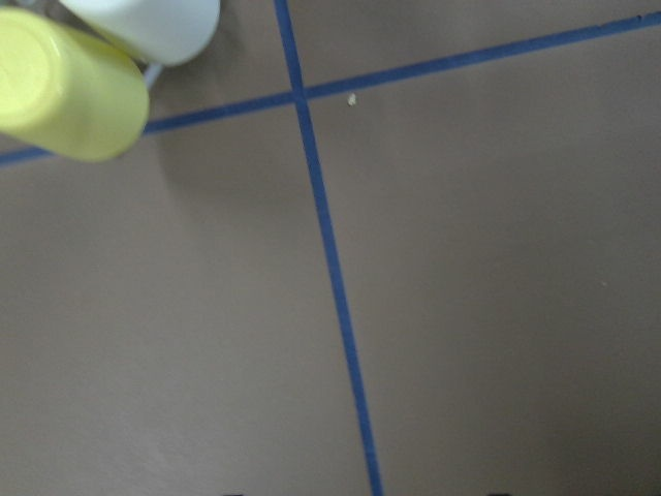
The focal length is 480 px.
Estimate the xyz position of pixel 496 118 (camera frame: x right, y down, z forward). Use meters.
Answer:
(0.130, -0.104, 0.377)

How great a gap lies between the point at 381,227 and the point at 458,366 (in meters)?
0.131

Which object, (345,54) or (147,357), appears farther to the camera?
(147,357)

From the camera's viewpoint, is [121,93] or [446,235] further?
[446,235]

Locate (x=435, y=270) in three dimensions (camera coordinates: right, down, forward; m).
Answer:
(0.085, 0.016, 0.390)

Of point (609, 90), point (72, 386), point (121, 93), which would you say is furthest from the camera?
point (72, 386)

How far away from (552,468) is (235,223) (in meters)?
0.333

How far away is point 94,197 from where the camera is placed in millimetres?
393

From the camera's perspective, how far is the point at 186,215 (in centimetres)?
39.2

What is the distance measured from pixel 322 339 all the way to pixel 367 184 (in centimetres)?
13.2

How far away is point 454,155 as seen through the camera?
14.98 inches

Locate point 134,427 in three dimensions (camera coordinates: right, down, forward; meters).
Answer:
(-0.168, 0.151, 0.410)

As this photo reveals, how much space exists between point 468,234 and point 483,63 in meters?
0.133

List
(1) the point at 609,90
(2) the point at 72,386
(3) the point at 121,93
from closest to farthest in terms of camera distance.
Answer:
1. (3) the point at 121,93
2. (1) the point at 609,90
3. (2) the point at 72,386

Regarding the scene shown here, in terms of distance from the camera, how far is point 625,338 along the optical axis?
0.389m

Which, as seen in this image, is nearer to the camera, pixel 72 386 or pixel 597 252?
pixel 597 252

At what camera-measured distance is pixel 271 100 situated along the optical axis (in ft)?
1.251

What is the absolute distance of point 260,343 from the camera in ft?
1.311

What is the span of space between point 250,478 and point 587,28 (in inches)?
17.92

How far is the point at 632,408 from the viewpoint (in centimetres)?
39.4

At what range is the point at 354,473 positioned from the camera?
16.05 inches

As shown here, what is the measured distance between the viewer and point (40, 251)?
398mm

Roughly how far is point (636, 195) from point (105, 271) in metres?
0.433
